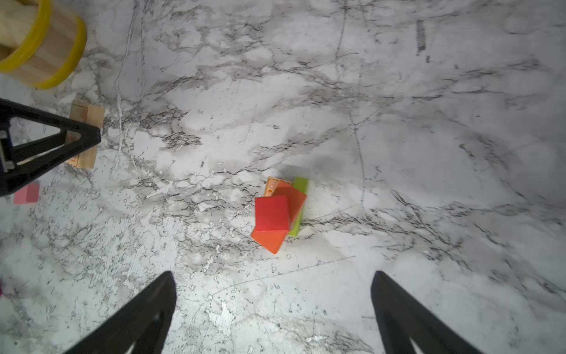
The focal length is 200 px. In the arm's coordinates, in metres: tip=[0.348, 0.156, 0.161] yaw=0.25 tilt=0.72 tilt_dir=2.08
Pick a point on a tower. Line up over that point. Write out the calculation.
Tower: at (279, 211)
Going straight down, the gripper lands at: (300, 243)
Offset right in the picture ≈ -0.011 m
Offset up in the picture ≈ 0.033 m
Picture right, in the arm's axes = (cos(yaw), sin(yaw)) = (cos(0.25), sin(0.25)) = (0.969, 0.247)
Picture up, in the arm's axes = (-sin(yaw), cos(yaw)) = (-0.247, 0.969)
Move = offset right * picture right + offset up * picture up = -0.011 * (0.969, 0.247) + 0.033 * (-0.247, 0.969) = (-0.019, 0.029) m
Target = tip + move = (0.348, 0.156) + (-0.019, 0.029) = (0.329, 0.185) m
Distance to move = sqrt((-0.019)^2 + 0.029^2) = 0.035 m
Already lined up (within 0.02 m)? 0.035 >= 0.02, so no
